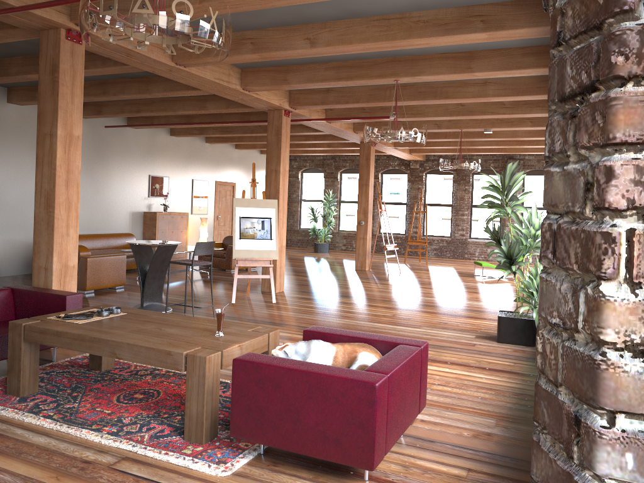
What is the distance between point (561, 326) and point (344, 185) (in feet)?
60.1

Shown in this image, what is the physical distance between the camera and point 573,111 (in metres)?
0.74

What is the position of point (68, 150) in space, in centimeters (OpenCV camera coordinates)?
(-248, -64, 544)

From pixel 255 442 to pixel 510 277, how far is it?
11.1 meters

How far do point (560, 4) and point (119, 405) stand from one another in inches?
155

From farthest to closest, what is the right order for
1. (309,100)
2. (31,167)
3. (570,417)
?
(31,167), (309,100), (570,417)

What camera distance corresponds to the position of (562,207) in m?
0.75

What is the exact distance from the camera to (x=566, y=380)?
73cm

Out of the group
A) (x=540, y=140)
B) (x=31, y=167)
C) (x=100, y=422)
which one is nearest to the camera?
(x=100, y=422)

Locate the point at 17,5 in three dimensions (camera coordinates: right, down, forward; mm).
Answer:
(-2608, -1795, 4768)

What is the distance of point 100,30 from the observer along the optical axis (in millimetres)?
3227

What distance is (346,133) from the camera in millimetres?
11976

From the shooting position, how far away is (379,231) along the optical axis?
18456mm

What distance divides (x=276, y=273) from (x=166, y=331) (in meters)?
5.43

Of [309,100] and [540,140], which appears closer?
[309,100]

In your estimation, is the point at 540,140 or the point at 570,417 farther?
the point at 540,140

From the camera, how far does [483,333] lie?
688 cm

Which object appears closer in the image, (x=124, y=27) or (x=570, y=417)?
(x=570, y=417)

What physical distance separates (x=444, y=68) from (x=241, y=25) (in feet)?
8.11

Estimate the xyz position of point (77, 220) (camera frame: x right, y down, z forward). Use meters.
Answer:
(-2.45, 0.05, 5.57)

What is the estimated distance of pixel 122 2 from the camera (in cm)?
269

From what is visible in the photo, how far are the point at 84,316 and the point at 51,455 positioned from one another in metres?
1.25

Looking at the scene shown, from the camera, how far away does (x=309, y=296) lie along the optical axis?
9.16m
